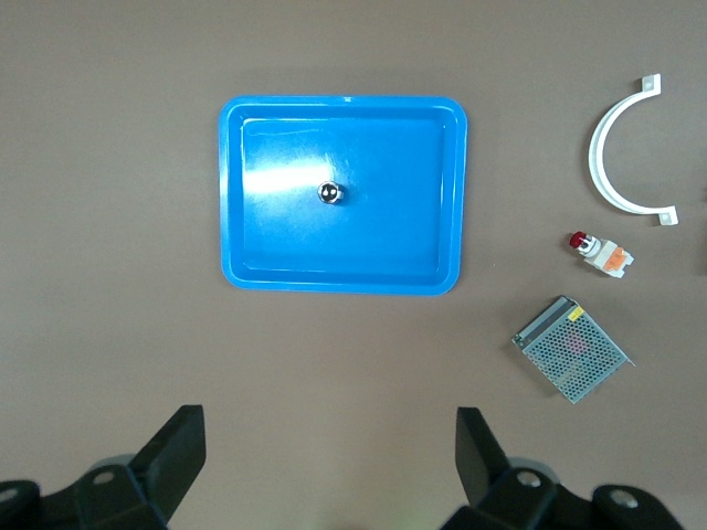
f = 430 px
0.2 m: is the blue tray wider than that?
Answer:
yes
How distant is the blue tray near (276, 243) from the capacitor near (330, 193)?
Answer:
~0.120 m
